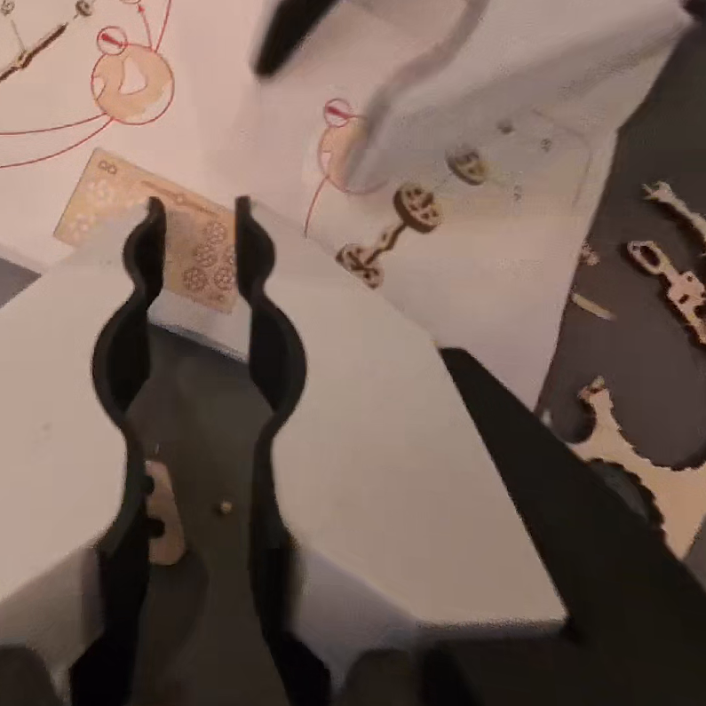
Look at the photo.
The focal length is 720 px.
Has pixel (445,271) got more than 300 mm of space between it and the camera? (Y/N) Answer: N
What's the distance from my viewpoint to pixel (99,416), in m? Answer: 0.080 m
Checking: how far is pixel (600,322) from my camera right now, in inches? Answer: 7.2 in
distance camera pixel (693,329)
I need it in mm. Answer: 192 mm
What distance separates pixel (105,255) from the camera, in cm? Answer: 10.7 cm
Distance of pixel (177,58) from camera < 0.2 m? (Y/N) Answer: Y
